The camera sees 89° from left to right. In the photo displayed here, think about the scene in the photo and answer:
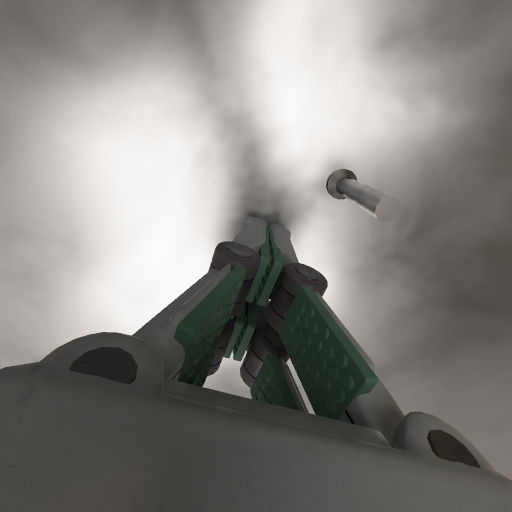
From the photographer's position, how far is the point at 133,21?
10.1cm

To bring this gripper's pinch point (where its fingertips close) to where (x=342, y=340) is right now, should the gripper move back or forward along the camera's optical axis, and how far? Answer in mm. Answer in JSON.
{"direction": "back", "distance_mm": 66}

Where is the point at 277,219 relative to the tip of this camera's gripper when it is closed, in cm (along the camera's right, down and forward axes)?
(1.3, -2.9, 0.4)

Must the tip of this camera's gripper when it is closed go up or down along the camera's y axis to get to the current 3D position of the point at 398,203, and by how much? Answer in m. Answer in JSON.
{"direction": "up", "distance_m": 0.027}

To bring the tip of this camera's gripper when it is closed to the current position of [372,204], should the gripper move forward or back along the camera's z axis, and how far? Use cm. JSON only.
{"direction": "back", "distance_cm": 4.7}

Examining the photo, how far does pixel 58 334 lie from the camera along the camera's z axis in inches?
6.47

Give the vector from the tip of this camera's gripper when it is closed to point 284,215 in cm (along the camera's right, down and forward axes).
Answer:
(1.7, -3.1, 0.3)

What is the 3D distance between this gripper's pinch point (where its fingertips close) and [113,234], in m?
0.076

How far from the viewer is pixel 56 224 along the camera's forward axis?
135 mm

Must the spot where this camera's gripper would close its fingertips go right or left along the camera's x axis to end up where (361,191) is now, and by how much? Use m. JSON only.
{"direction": "right", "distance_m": 0.040}

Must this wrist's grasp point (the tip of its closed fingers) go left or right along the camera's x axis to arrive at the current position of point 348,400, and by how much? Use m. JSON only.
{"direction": "right", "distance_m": 0.022}

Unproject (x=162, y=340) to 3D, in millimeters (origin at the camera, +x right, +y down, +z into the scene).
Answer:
(-18, 16, 50)

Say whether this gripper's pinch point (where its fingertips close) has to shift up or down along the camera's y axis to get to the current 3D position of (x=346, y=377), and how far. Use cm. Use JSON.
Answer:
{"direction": "down", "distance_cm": 1.6}

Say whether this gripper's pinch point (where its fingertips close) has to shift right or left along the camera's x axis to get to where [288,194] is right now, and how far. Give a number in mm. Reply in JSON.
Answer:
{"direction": "right", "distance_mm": 18}

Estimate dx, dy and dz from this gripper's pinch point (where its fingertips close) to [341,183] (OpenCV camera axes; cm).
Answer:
(4.0, -4.2, -1.5)

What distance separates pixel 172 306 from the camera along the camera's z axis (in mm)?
60

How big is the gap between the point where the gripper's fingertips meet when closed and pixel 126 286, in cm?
7.5

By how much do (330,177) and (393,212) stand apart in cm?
4.8
